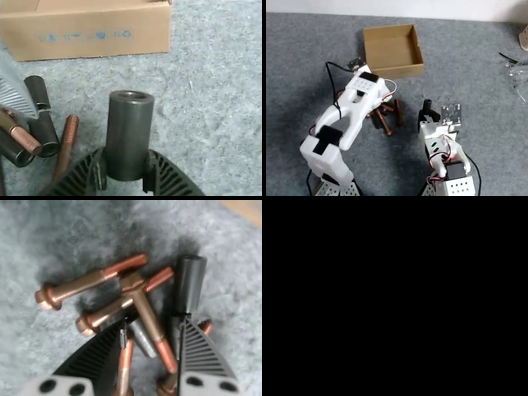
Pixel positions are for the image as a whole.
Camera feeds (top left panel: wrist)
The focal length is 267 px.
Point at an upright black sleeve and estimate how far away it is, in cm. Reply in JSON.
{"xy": [129, 132], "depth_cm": 10.7}
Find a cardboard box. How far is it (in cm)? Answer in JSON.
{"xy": [84, 16], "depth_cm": 21.3}
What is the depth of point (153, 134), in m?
0.203
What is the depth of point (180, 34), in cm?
26.5
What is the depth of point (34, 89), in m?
0.220
